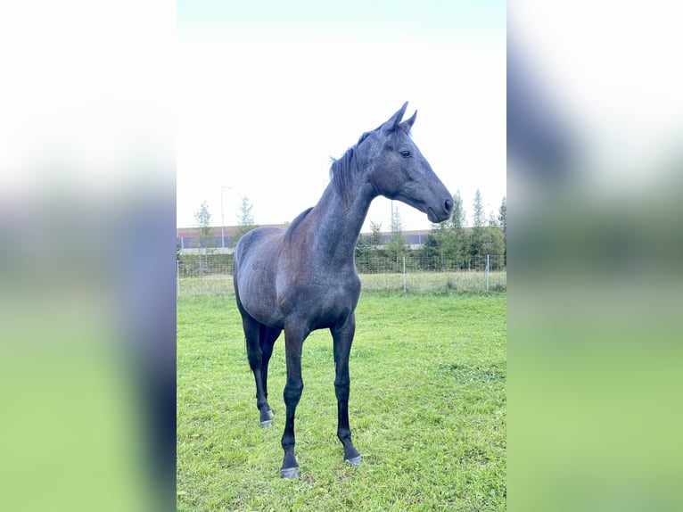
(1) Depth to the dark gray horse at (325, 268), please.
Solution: 2.51 m
